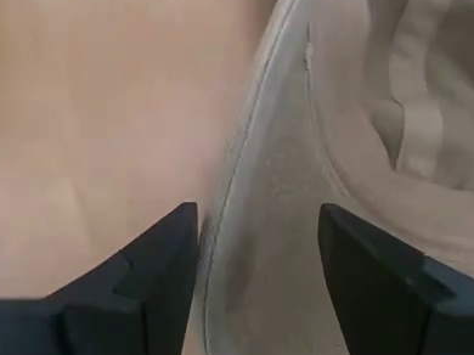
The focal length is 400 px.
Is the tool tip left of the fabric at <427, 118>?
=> Yes
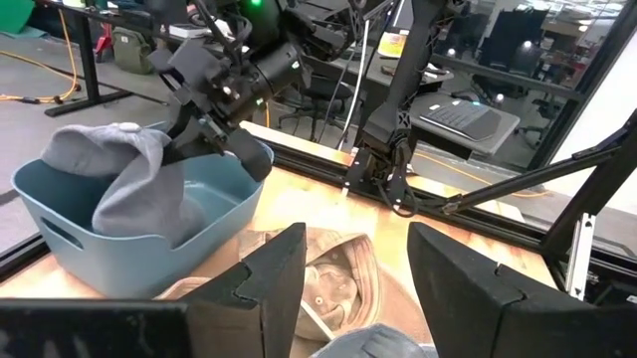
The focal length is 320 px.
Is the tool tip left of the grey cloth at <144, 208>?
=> No
